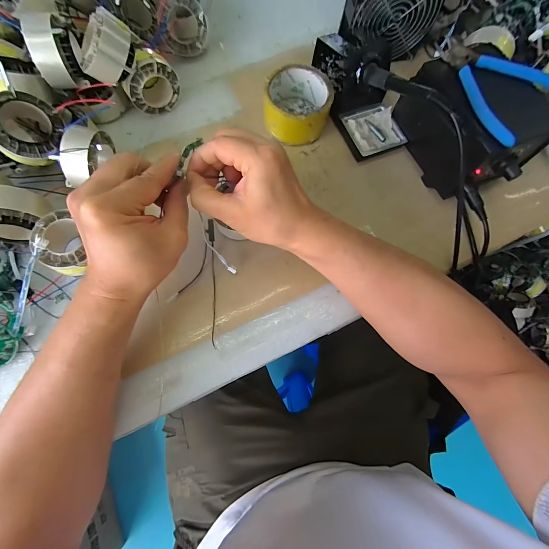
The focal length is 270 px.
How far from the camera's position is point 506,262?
66.4 cm

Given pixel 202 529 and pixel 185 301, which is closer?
pixel 185 301

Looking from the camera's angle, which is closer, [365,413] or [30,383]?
[30,383]

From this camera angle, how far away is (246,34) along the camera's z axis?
16.99 inches

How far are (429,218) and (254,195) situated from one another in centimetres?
24.4

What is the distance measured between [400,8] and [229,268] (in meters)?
0.397

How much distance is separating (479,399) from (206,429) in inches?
13.20

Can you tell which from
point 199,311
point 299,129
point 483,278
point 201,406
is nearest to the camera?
point 199,311

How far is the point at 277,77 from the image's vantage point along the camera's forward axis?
0.354 metres

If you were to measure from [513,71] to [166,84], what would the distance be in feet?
1.324

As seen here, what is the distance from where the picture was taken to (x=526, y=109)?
0.990 ft

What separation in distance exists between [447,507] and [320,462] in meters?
0.201

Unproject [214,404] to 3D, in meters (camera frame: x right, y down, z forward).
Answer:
(-0.087, 0.187, 0.394)

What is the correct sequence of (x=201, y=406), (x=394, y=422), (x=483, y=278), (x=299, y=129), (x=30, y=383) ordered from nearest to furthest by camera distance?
(x=30, y=383)
(x=299, y=129)
(x=201, y=406)
(x=394, y=422)
(x=483, y=278)

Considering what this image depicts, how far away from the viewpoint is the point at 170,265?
0.757 feet

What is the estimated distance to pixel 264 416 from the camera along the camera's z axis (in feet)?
1.343

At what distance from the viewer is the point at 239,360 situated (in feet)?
0.981

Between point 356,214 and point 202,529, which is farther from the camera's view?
point 202,529

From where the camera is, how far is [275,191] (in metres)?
0.224

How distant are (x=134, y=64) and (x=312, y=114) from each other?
0.215 metres

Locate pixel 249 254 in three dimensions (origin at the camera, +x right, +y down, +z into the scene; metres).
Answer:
(-0.029, -0.024, 0.326)

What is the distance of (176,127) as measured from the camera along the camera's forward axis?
37.5 cm

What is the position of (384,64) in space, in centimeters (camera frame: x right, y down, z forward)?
(13.6, -26.0, 33.7)
